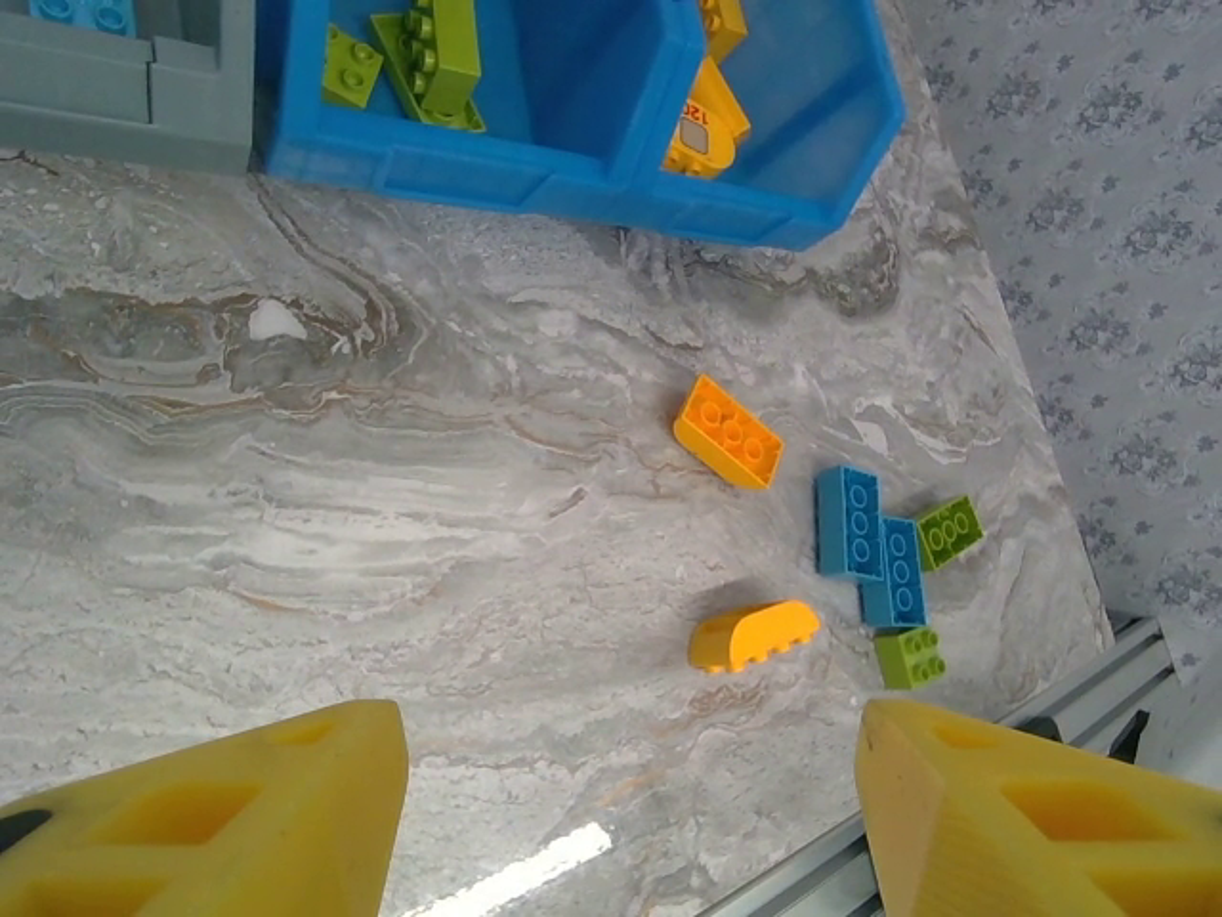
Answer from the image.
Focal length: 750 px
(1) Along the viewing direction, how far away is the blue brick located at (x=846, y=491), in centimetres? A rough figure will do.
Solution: 43 cm
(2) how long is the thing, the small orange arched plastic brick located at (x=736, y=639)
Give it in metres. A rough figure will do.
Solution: 0.07 m
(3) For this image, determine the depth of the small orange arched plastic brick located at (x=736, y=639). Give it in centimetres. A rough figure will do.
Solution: 35 cm
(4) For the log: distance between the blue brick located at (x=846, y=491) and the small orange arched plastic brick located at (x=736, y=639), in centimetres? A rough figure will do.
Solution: 13 cm
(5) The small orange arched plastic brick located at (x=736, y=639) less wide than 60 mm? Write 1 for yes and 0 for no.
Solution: 1
